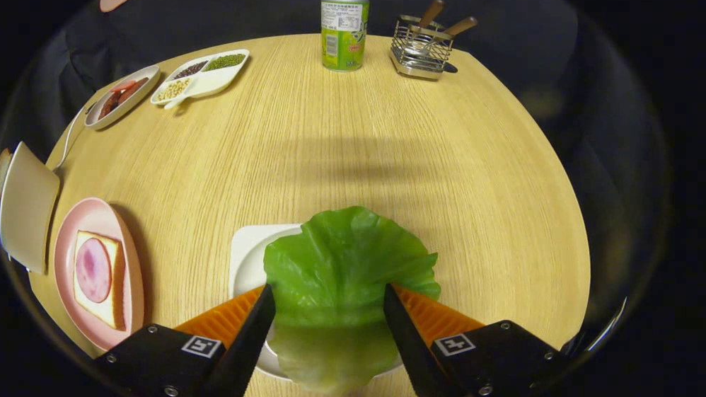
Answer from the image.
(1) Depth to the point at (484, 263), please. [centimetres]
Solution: That's 17.7 cm.
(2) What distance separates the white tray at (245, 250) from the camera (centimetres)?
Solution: It's about 15.3 cm away.
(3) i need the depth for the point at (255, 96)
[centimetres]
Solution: 25.4 cm.
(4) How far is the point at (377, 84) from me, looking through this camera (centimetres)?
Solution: Roughly 27.5 cm.
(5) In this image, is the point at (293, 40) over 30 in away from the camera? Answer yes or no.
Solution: No.
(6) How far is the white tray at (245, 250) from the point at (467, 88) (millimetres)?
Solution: 384 mm or so.
